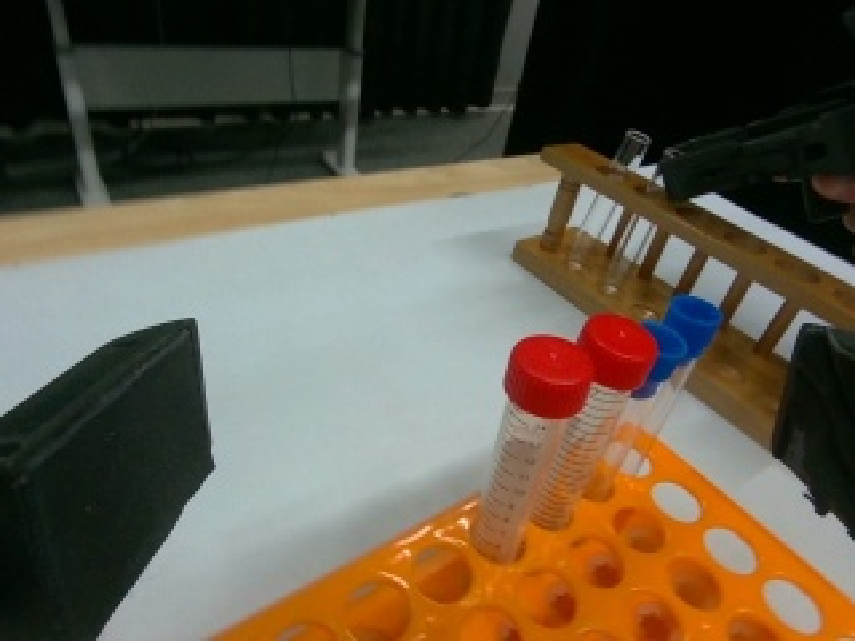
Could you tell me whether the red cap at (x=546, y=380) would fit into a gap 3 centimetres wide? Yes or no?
Yes.
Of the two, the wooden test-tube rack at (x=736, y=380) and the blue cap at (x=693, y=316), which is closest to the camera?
blue cap
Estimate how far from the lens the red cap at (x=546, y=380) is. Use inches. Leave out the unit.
5.3
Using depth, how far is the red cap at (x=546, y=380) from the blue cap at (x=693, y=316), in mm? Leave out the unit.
76
